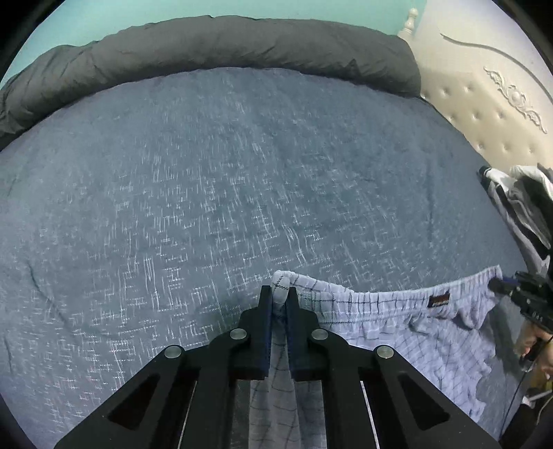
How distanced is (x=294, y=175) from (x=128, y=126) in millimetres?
301

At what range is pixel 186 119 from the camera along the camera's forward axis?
299mm

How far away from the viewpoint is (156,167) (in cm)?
23.0

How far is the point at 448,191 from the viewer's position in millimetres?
354

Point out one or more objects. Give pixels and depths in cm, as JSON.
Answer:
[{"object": "bed", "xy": [207, 189], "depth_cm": 22.7}]

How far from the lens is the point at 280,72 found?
1.656 ft

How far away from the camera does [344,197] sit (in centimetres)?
26.4

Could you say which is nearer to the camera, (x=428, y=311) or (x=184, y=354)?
(x=184, y=354)

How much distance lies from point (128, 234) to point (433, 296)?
0.987 feet

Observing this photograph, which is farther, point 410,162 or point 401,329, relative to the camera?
point 410,162

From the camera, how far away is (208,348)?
6.6cm

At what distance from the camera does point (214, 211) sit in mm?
213

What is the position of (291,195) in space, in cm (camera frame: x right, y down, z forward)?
(1.6, -4.7, 24.6)

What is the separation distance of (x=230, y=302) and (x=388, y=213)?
0.231m

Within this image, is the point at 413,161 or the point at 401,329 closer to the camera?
the point at 401,329

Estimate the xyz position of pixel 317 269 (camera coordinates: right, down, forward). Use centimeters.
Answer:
(3.8, 3.2, 20.1)

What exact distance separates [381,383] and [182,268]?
0.562 ft

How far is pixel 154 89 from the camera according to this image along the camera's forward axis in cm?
35.1
